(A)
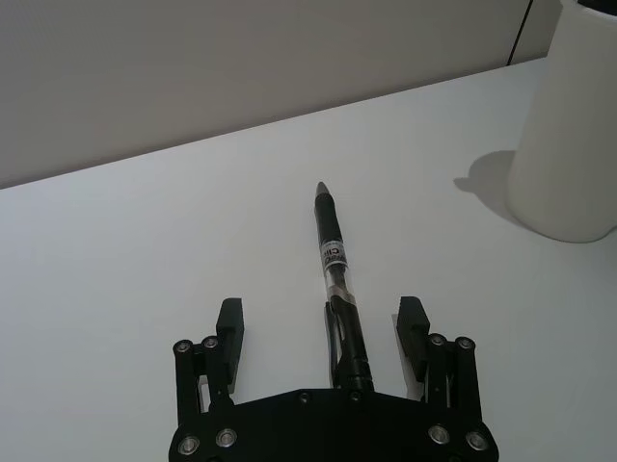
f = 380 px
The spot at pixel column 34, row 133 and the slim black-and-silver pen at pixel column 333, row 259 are 21.0 centimetres apart.
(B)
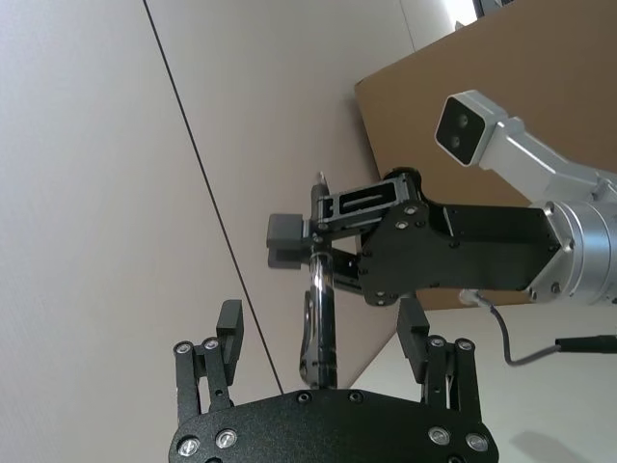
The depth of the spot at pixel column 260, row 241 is 54.7 centimetres.
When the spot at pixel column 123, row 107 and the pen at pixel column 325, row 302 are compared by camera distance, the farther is the spot at pixel column 123, row 107.
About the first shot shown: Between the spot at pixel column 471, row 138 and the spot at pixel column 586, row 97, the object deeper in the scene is the spot at pixel column 471, row 138.
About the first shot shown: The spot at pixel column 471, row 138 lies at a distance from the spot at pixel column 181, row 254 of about 23.3 centimetres.
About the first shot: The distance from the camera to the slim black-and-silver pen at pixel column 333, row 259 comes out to 19.2 centimetres.
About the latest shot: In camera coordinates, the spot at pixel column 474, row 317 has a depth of 71.3 centimetres.
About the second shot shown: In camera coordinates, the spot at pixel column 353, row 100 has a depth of 79.6 centimetres.
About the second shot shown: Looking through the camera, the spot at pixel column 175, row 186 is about 45.4 centimetres away.
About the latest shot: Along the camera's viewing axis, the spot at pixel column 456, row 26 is 146.4 centimetres out.
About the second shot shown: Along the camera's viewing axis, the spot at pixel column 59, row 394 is 32.9 centimetres out.
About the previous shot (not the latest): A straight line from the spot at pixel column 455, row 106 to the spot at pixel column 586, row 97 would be 17.8 centimetres long.
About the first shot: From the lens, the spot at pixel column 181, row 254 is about 21.0 centimetres away.
